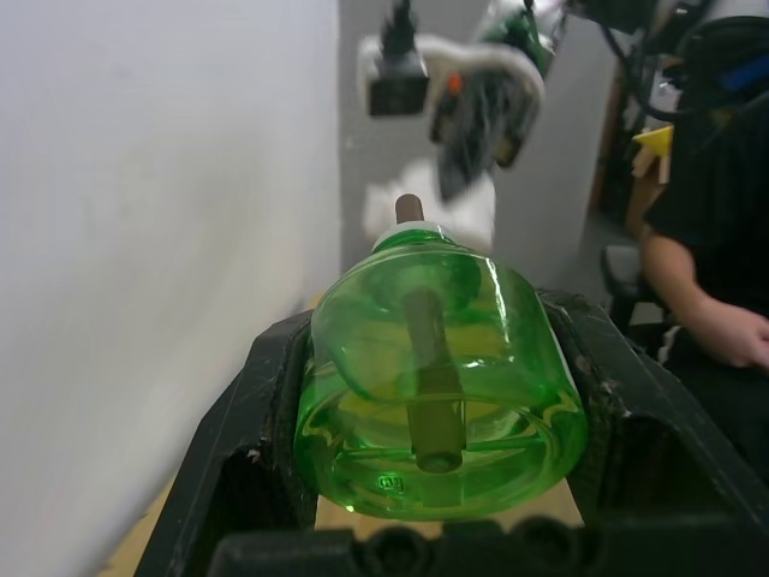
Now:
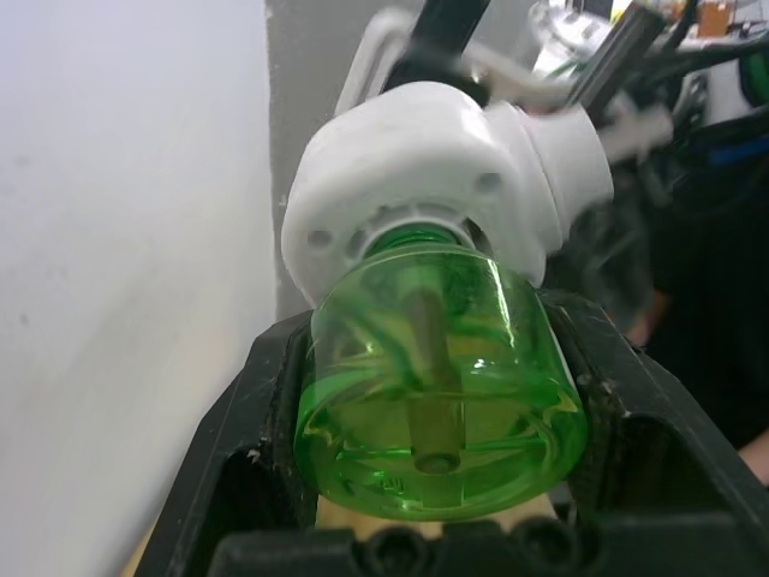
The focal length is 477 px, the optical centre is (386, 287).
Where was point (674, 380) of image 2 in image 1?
on the gripper
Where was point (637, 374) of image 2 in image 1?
on the gripper
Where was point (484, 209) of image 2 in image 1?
moved
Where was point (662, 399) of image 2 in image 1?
on the gripper
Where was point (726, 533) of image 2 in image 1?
on the gripper
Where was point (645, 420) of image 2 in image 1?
on the gripper
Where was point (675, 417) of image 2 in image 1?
on the gripper
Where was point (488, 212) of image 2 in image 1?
moved
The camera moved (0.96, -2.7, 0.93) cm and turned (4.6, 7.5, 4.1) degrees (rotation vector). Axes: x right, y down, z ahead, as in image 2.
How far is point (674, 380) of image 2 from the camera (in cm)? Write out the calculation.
In image 1: it moves with the camera, so can't triangulate
Depth by eye ≈ 6.7 cm
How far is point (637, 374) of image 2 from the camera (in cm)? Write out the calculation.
In image 1: it moves with the camera, so can't triangulate
Depth by eye ≈ 6.7 cm
